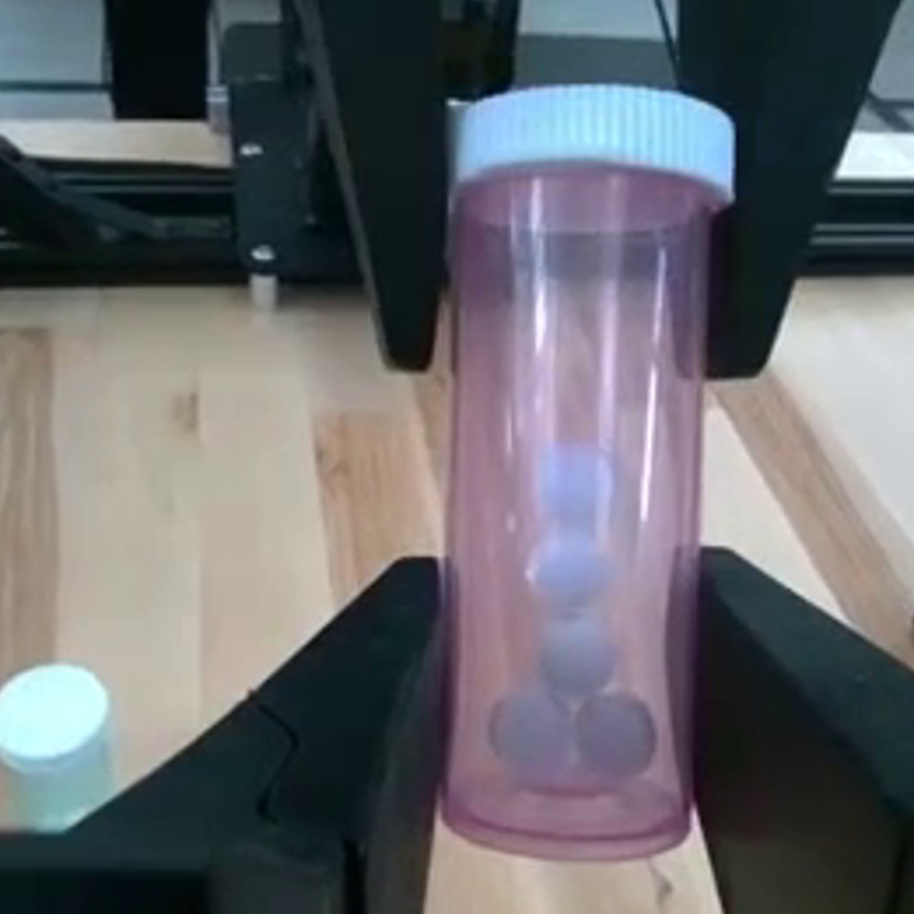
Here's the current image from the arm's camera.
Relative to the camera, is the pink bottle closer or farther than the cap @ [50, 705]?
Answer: closer
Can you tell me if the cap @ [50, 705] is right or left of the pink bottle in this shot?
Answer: left
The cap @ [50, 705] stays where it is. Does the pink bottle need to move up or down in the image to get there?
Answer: down
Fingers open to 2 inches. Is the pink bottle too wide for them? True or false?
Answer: False.
